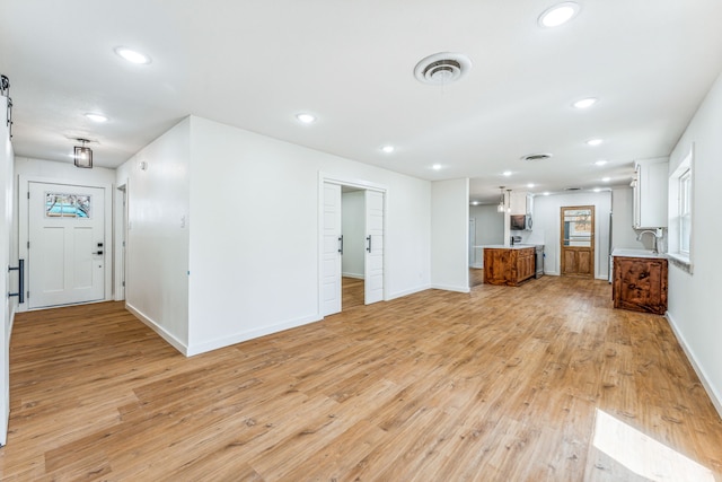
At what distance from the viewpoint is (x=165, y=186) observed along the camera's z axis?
373 centimetres

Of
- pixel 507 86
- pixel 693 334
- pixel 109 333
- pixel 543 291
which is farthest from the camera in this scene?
pixel 543 291

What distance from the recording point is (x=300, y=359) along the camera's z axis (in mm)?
3150

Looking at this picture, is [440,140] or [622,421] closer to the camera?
[622,421]

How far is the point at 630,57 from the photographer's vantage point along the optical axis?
6.86ft

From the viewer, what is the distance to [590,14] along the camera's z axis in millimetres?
1676

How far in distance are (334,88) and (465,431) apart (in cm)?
273

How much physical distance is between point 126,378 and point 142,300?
6.78ft

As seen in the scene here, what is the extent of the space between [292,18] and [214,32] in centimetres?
50

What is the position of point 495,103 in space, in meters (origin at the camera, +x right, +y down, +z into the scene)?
(1.23, -1.26, 2.85)

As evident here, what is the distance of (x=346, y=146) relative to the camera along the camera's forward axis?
4312 mm

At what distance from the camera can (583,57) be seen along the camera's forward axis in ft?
6.83

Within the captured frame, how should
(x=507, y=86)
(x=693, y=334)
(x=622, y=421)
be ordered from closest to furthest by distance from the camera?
1. (x=622, y=421)
2. (x=507, y=86)
3. (x=693, y=334)

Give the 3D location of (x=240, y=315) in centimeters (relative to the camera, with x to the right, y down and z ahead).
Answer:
(-140, 87, 363)

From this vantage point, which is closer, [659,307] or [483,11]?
[483,11]

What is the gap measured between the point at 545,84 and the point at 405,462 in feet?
9.40

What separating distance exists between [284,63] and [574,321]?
4.97 meters

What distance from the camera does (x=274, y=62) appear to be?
7.23 feet

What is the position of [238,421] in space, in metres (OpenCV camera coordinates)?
(-0.84, 1.24, 2.13)

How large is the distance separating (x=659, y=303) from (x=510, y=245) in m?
3.97

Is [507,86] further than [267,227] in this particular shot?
No

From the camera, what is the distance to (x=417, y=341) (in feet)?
12.1

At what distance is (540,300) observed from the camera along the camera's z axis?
5.91 m
